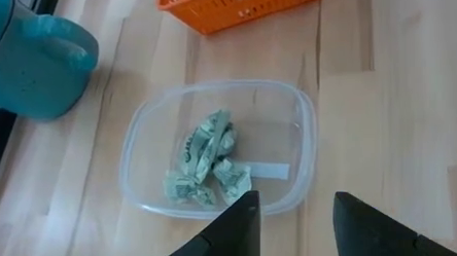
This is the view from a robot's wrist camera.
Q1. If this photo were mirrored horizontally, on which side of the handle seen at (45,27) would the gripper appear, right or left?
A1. left

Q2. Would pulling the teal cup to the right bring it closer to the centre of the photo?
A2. yes

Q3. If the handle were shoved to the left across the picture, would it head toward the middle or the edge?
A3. the edge

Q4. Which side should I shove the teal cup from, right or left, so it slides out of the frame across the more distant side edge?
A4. left

